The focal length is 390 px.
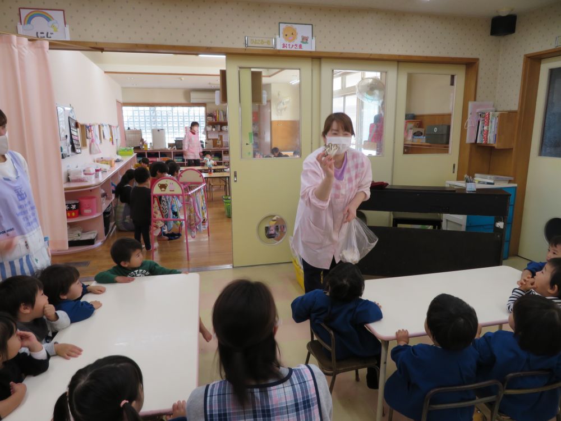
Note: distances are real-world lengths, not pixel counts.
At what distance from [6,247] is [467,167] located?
4.16m

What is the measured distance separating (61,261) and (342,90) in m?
3.48

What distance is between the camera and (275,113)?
3811mm

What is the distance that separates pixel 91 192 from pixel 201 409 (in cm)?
439

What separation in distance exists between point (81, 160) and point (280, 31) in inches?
138

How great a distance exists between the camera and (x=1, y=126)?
5.89 ft

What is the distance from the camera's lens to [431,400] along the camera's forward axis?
141 centimetres

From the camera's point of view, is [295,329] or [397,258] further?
[397,258]

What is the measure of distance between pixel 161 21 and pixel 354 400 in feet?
10.6

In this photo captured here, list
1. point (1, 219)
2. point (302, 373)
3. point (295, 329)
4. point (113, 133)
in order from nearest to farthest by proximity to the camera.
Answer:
point (302, 373) → point (1, 219) → point (295, 329) → point (113, 133)

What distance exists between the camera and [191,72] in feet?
26.5

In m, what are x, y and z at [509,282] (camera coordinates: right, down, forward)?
(1.27, 0.40, 2.13)

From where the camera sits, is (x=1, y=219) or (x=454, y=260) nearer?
(x=1, y=219)

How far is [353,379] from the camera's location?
7.26ft

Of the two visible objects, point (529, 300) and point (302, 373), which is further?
point (529, 300)

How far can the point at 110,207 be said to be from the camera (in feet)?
17.9

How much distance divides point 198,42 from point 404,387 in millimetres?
3102

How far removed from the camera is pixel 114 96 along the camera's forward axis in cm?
889

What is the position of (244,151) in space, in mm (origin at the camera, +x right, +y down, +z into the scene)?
(-352, -576, 3758)

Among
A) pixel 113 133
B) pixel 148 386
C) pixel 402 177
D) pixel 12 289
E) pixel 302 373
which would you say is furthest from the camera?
pixel 113 133

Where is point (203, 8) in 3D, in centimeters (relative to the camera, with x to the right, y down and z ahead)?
(-66, -175, 334)

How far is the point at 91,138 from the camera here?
5.91m

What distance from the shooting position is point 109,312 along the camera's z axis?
174 centimetres
